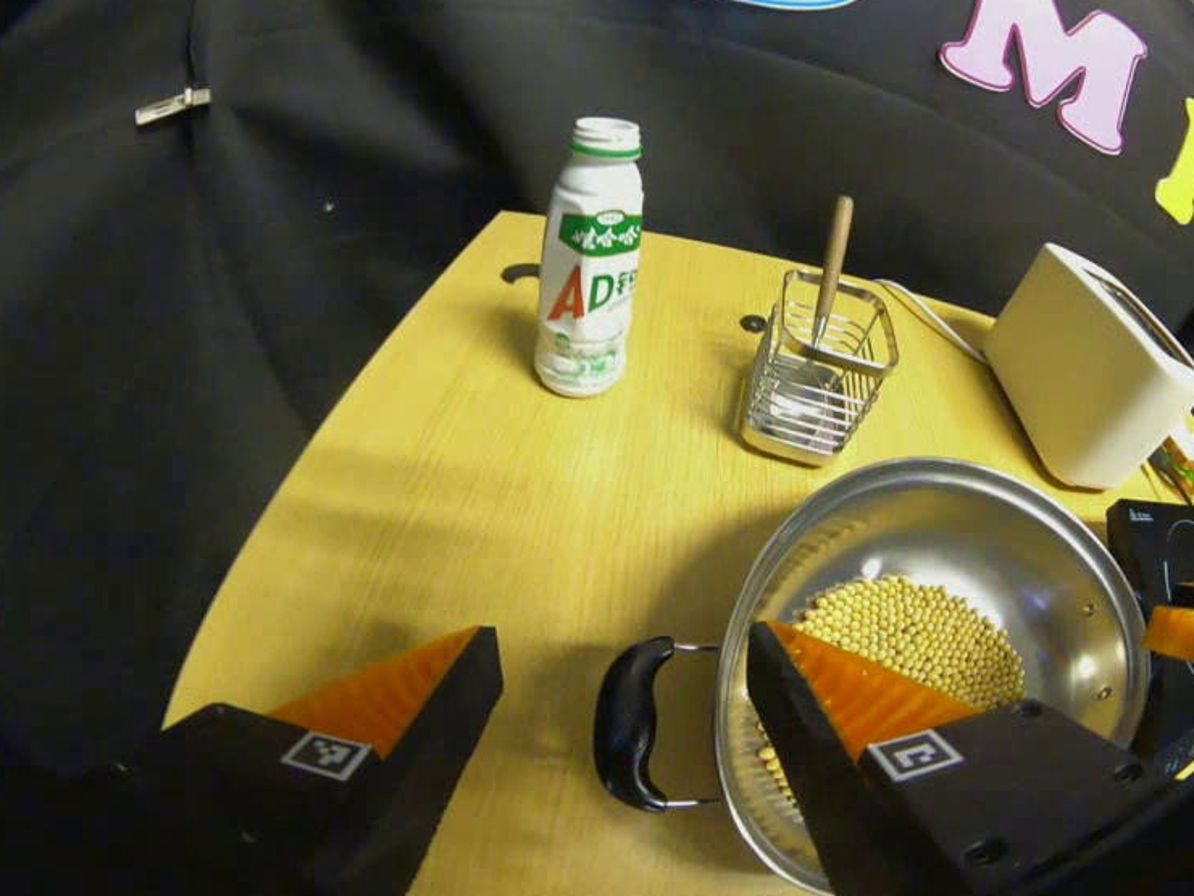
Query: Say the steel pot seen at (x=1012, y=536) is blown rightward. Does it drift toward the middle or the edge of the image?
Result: the edge
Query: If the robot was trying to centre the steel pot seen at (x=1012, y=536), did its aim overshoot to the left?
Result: yes
